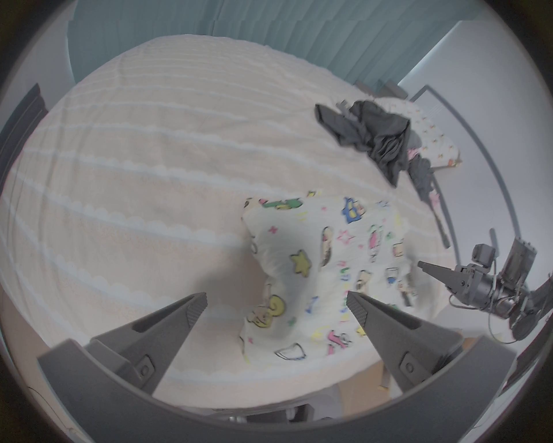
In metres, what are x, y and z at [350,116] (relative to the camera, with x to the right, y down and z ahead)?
(0.248, -0.349, 0.399)

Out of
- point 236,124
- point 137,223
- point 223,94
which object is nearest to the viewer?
point 137,223

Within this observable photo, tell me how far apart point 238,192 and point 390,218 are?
25.0cm

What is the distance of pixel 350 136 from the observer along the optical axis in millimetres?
319

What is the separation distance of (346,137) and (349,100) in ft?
1.44

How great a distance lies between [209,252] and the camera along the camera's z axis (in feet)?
0.49

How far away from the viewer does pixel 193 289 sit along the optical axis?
0.423 ft

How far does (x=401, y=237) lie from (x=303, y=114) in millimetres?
345

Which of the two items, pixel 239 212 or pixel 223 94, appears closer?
pixel 239 212

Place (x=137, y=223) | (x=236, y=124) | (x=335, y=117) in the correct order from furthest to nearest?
1. (x=335, y=117)
2. (x=236, y=124)
3. (x=137, y=223)

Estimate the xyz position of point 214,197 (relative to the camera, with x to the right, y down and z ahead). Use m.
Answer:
(-0.073, -0.029, 0.172)

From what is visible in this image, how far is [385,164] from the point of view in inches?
13.56

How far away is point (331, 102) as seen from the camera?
40.6cm

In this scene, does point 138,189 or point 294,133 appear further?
point 294,133

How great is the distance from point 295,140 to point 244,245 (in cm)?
22.1

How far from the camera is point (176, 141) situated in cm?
18.0

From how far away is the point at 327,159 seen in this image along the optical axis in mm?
277

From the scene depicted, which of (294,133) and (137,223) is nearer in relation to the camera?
(137,223)

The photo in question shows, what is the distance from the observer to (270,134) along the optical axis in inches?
9.70

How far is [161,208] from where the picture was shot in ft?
0.48

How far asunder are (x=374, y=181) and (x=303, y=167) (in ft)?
0.70

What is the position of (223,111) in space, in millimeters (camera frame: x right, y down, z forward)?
(-98, -209, 235)

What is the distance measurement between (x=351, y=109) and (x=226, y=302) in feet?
2.03
